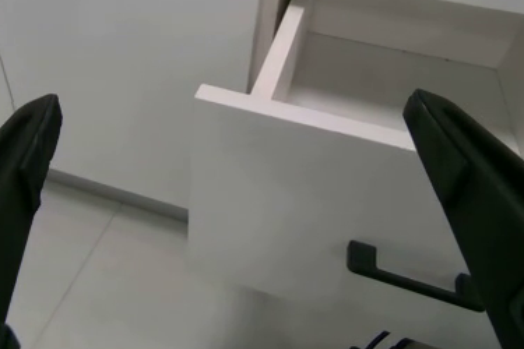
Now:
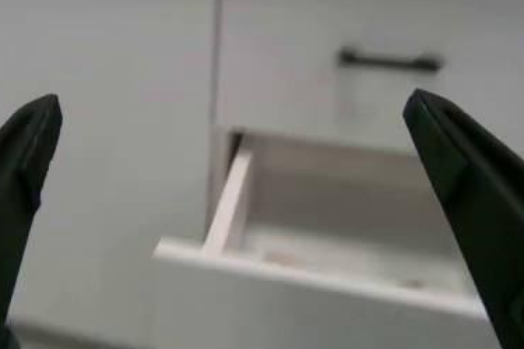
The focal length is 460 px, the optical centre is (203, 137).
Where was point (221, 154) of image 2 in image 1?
[273, 2]
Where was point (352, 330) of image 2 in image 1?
[410, 195]
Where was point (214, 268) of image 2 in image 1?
[260, 118]
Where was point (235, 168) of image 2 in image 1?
[287, 20]
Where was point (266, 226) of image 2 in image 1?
[312, 93]
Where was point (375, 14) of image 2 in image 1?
out of view
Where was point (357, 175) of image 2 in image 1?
[419, 45]
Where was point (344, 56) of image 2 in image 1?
out of view
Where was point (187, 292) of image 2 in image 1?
[228, 143]
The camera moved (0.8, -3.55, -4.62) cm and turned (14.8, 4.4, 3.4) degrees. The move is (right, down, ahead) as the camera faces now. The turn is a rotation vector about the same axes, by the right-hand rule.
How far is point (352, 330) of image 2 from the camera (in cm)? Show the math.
Same point in image 1: (410, 195)
Lens distortion: small
Corrected for the turn = (410, 195) rotated by (-14.8, -4.4, -3.4) degrees = (387, 306)
Disparity in x = 387 - 352 = 35 px
Pixels from centre = 387 - 203 = 184 px
Depth = (focal length * move right - pixels from centre * move ahead) / disparity = (460 * 0.8 - 184 * (-4.62)) / 35 = (368 - (-850.08)) / 35 = 1218.08 / 35 = 34.8 cm
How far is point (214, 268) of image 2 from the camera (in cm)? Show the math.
Same point in image 1: (260, 118)
Lens distortion: small
Corrected for the turn = (260, 118) rotated by (-14.8, -4.4, -3.4) degrees = (227, 236)
Disparity in y = 236 - 268 = -32 px
Pixels from centre = 236 - 137 = 99 px
Depth = (focal length * move down - pixels from centre * move ahead) / disparity = (460 * (-3.55) - 99 * (-4.62)) / (-32) = (-1633 - (-457.38)) / (-32) = -1175.62 / (-32) = 36.7 cm
